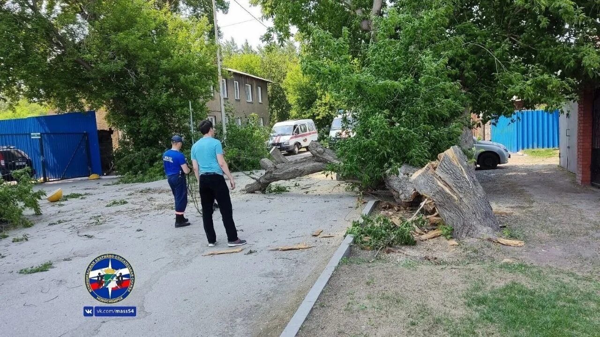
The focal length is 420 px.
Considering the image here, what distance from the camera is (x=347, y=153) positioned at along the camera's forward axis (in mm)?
8773

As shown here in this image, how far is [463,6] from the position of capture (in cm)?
941

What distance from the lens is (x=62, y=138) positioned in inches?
668

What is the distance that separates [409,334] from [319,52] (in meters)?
7.15

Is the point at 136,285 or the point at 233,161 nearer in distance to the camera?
the point at 136,285

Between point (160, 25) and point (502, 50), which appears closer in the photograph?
point (502, 50)

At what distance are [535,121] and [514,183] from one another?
12.3m

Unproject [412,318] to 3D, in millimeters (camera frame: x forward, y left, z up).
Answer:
(3484, -939, -1250)

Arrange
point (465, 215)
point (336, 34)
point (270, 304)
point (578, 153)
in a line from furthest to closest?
1. point (336, 34)
2. point (578, 153)
3. point (465, 215)
4. point (270, 304)

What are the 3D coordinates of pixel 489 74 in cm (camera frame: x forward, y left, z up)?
(917, -417, 206)

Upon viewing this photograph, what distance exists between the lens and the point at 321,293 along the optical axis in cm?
411

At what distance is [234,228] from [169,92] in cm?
1185

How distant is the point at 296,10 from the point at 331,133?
10.2 metres

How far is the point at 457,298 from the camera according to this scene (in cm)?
379

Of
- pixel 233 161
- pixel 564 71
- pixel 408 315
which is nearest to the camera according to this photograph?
pixel 408 315

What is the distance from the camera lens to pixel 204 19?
68.6ft

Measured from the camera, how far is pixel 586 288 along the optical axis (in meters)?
3.89

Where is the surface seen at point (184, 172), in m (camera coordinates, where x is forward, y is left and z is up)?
(7.53, 2.09, -0.08)

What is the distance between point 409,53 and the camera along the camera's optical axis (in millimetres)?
8523

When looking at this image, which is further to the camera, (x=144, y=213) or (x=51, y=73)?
(x=51, y=73)

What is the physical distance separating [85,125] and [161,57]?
475 centimetres

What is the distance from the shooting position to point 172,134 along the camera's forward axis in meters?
17.4

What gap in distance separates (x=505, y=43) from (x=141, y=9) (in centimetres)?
1368
